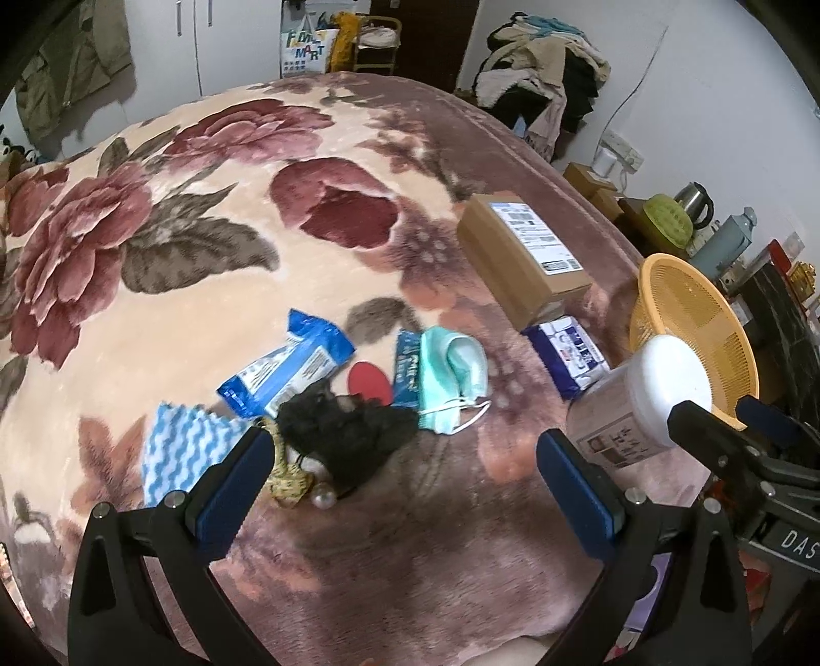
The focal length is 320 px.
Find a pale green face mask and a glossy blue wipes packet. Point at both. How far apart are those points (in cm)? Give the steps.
Pale green face mask: pixel (454, 372), depth ≈ 27.4 cm
Glossy blue wipes packet: pixel (287, 374), depth ≈ 24.9 cm
Difference across the image ≈ 14.0 cm
Depth difference = 27.4 - 24.9 = 2.5 cm
Straight-line distance = √(difference across the image² + depth difference²) = √(14.0² + 2.5²) = 14.2 cm
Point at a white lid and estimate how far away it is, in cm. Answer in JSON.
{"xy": [641, 405], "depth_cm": 20.0}
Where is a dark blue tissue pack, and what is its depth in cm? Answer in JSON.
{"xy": [567, 356], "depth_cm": 33.0}
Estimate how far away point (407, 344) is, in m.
0.31
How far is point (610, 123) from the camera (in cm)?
111.1
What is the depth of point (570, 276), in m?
0.33
